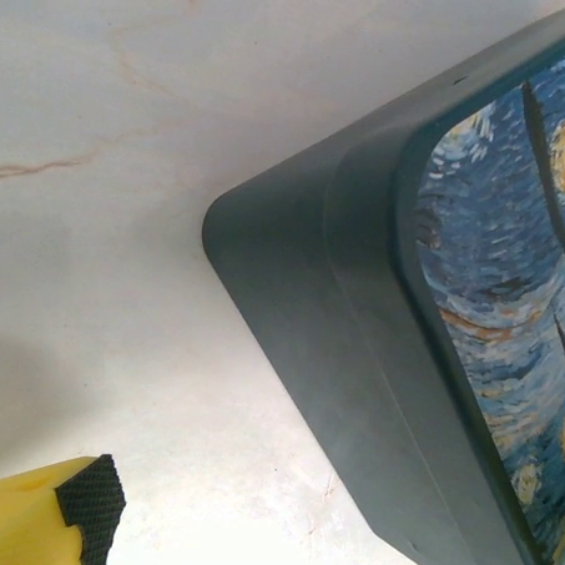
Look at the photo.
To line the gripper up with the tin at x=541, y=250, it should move 3.1 cm to the right and 4.5 cm up.
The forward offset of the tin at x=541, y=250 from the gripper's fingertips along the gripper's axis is 0.6 cm.
